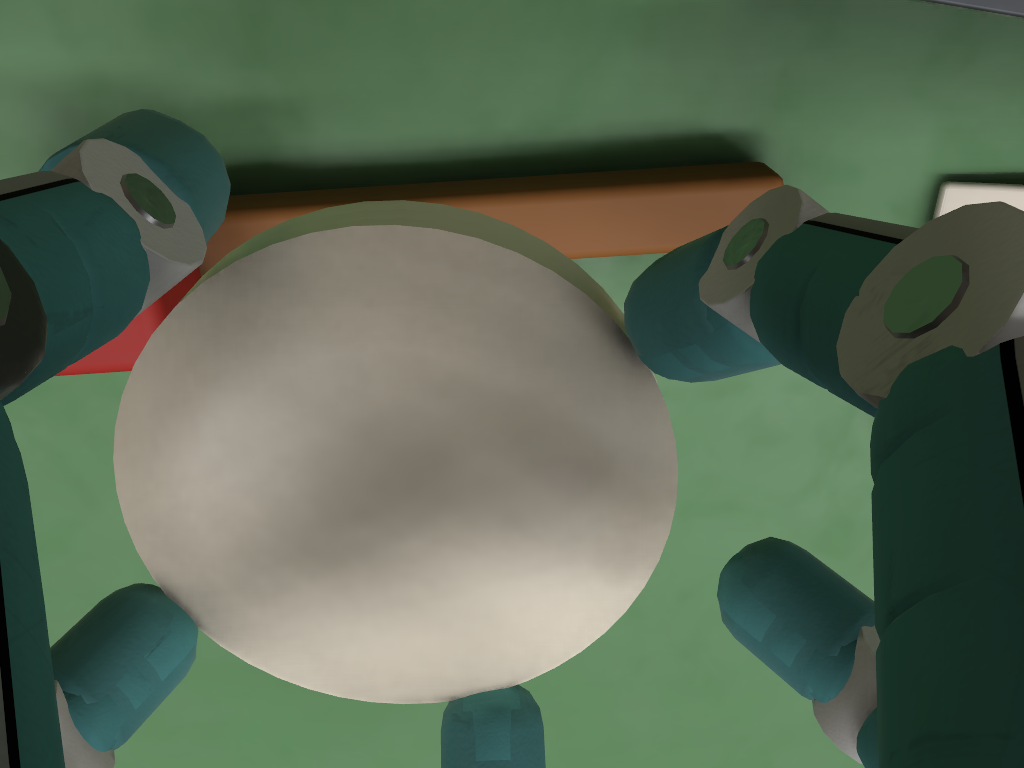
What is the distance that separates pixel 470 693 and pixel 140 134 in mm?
102

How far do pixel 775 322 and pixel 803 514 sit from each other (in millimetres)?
266

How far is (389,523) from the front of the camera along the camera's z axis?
0.427 ft

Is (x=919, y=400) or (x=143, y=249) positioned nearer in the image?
(x=919, y=400)

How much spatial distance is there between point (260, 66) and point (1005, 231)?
9.22 inches

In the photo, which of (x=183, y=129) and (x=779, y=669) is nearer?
(x=183, y=129)

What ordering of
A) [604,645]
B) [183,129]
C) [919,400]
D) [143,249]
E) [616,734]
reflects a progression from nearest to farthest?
1. [919,400]
2. [143,249]
3. [183,129]
4. [604,645]
5. [616,734]

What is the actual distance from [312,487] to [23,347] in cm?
6.8

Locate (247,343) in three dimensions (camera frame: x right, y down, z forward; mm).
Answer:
(-36, -5, 119)

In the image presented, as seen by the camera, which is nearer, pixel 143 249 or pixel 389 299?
pixel 143 249

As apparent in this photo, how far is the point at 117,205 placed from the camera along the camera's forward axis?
85 mm

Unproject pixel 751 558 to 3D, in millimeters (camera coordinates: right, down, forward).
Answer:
(38, 28, 141)

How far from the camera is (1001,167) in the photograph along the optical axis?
0.277m

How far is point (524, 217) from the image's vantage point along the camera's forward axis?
255 millimetres

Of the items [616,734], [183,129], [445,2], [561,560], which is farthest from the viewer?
[616,734]

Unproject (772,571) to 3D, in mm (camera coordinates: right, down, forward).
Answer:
(40, 29, 137)

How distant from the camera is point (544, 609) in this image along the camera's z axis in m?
0.138

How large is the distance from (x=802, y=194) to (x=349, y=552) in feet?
0.265

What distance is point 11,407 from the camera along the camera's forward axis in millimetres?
301

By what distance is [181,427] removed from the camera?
0.407 ft

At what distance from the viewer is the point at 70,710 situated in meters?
0.127

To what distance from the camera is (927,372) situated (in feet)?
0.203

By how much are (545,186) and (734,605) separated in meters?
0.150
